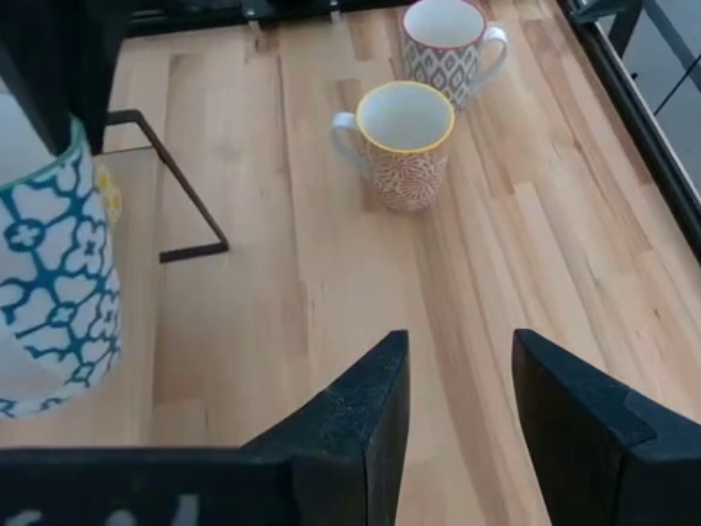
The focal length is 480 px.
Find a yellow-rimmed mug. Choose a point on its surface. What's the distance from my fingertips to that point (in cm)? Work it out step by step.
Where the fingertips would meet: pixel (468, 350), depth ≈ 10.9 cm
Yellow-rimmed mug: pixel (403, 119), depth ≈ 44.0 cm
Forward = object depth - fingertip depth = 44.0 - 10.9 = 33.1 cm
Right of the fingertips ≈ -2.8 cm
Down from the fingertips ≈ -15.6 cm
Distance = √(forward² + right² + down²) = √(33.1² + (-2.8)² + (-15.6)²) = 36.7 cm
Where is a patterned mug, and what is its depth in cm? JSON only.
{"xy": [37, 272], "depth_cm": 15.8}
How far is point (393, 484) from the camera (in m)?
0.083
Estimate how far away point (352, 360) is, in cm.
42.2
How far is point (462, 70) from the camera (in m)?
0.493
